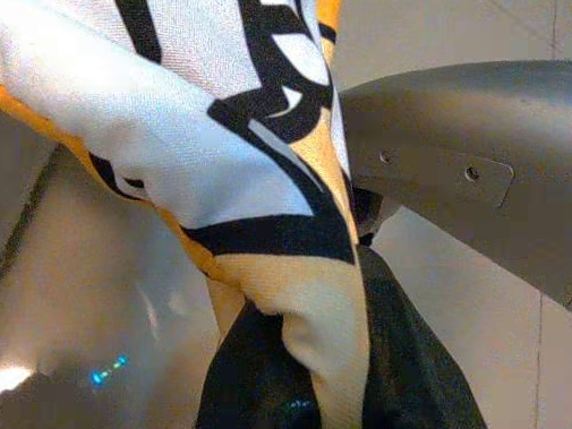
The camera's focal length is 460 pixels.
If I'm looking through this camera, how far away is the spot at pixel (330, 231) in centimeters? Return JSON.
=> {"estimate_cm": 6.5}
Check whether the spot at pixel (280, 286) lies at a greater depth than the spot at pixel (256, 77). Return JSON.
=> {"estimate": false}
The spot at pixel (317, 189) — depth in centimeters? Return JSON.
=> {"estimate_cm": 6.7}
